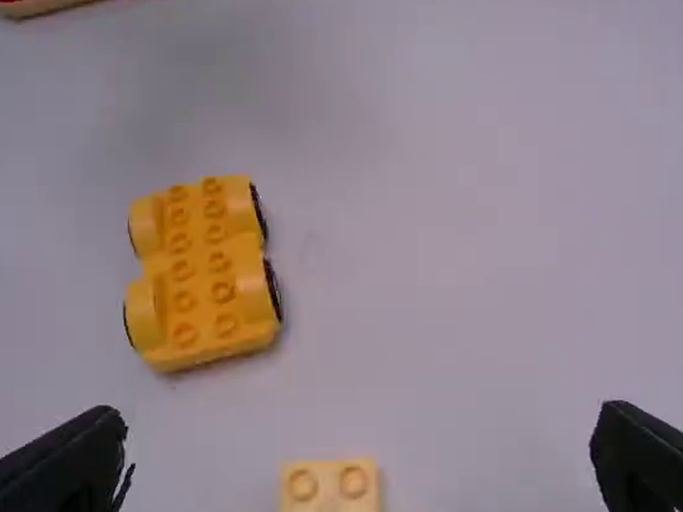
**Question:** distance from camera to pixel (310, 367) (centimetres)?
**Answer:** ~20.3 centimetres

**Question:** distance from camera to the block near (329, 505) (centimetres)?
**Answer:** ~15.3 centimetres

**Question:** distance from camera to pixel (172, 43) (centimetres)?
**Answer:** ~37.1 centimetres

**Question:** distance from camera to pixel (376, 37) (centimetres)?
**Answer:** ~35.3 centimetres

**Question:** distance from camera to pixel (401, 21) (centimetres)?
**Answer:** ~36.2 centimetres

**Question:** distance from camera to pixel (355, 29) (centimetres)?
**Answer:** ~36.1 centimetres

